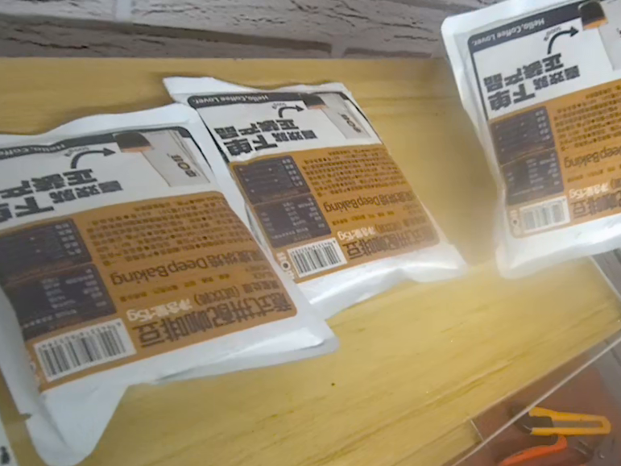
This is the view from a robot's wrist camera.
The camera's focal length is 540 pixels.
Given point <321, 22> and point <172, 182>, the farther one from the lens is point <321, 22>.
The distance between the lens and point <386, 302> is 0.23 m.
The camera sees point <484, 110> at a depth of 0.26 m.
